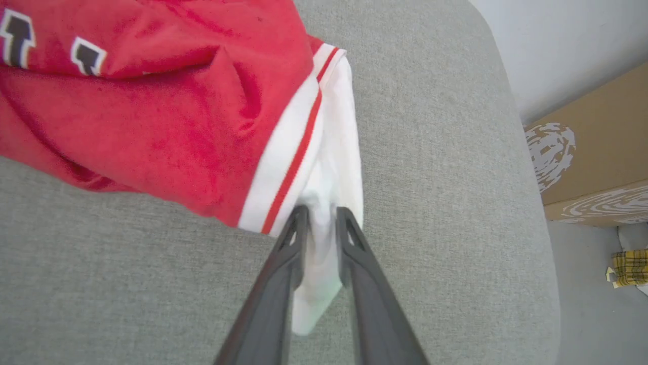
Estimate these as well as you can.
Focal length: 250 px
[request] For the log: distance between the cardboard box at (592, 152) and the spot at (510, 340) (centimeters)? Format: JSON
[reply] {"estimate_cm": 60.6}
[request] How much distance separates the camera from the cardboard box at (592, 152) (centimeters)? Format: JSON
[reply] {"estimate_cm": 52.5}
[request] How long would a straight line from the spot at (408, 100) to the spot at (226, 267) be (centimeters)? Format: JSON
[reply] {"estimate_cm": 17.7}
[request] By what amount is the spot at (492, 114) deeper than the spot at (226, 267) (centimeters)? Format: JSON
[reply] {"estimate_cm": 12.1}
[request] Please determine whether the spot at (502, 140) is closer to the camera than the spot at (408, 100). Format: JSON
[reply] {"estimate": false}
[request] does the camera sit more than 30 cm from the spot at (286, 61)
Format: JSON
[reply] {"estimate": false}
[request] Depth estimate for the spot at (510, 340), please. Use centimeters. Format: JSON
[reply] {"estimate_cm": 17.7}
